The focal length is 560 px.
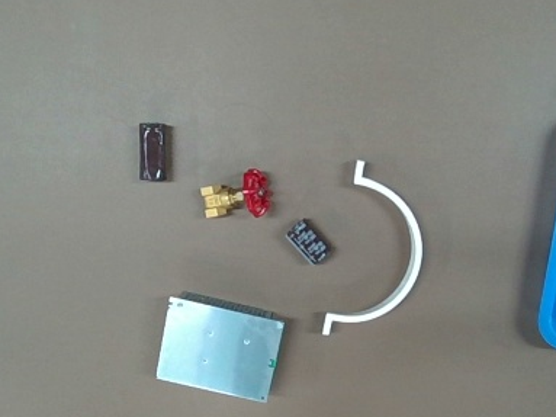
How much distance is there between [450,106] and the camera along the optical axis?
0.624m

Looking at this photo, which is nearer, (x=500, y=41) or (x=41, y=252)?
(x=500, y=41)

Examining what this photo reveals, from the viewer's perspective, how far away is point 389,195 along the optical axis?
61.3 cm

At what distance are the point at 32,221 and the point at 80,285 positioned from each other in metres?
0.092

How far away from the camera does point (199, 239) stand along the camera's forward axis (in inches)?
25.71

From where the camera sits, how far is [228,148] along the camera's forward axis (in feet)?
2.112

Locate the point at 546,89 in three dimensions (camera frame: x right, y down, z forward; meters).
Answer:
(0.292, -0.128, 0.616)

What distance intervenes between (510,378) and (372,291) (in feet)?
0.645

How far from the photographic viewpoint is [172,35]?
0.639 m

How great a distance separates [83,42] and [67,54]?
0.022 metres

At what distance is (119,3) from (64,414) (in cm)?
48.6

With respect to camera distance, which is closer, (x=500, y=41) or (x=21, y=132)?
(x=500, y=41)

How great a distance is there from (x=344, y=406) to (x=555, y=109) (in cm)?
41.2

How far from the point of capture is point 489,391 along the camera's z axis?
0.642m

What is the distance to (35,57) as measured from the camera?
0.651 meters

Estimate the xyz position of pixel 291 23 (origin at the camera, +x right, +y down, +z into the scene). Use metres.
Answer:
(0.015, -0.197, 0.630)

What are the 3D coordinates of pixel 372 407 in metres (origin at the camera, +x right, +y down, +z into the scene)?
(0.114, 0.239, 0.653)

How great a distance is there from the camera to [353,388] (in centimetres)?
65.3

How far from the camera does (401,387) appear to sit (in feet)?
2.130

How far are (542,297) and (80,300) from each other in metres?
0.529
